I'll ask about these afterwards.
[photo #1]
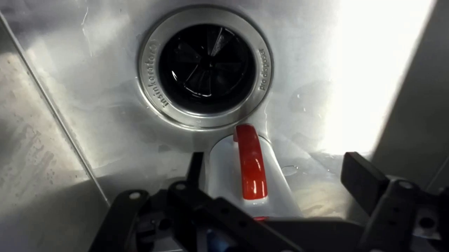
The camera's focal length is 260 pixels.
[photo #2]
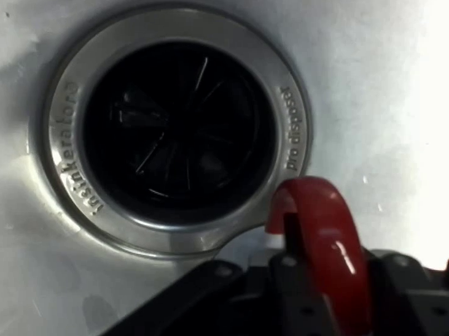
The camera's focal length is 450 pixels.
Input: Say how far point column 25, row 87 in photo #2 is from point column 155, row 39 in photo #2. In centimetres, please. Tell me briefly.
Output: Just about 5.6 cm.
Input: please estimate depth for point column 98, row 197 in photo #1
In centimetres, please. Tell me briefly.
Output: Somewhere near 30.7 cm.
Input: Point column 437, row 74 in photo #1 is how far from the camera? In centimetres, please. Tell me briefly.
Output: Roughly 23.7 cm.
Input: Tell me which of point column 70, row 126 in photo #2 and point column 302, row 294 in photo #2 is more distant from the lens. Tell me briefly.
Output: Farther: point column 70, row 126 in photo #2
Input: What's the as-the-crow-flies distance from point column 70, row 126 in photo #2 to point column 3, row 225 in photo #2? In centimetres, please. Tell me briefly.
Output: approx 5.9 cm
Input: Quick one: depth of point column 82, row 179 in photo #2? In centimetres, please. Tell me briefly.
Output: Around 20.2 cm.
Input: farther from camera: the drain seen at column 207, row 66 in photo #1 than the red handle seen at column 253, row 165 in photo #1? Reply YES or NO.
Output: YES
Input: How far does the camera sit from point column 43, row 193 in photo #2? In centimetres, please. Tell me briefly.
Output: Somewhere near 20.2 cm.
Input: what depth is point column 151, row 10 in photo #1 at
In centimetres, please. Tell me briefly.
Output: Roughly 19.1 cm from the viewpoint.
